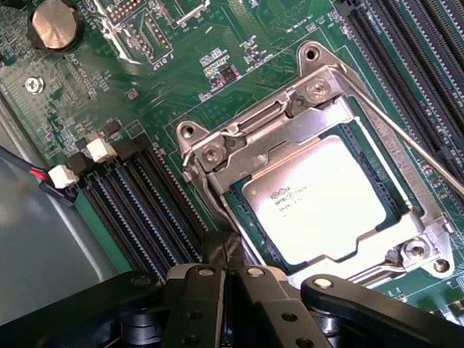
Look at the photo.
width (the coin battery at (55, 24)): 1.9cm
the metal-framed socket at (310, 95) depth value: 14.3cm
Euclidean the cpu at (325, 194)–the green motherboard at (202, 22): 8.0cm
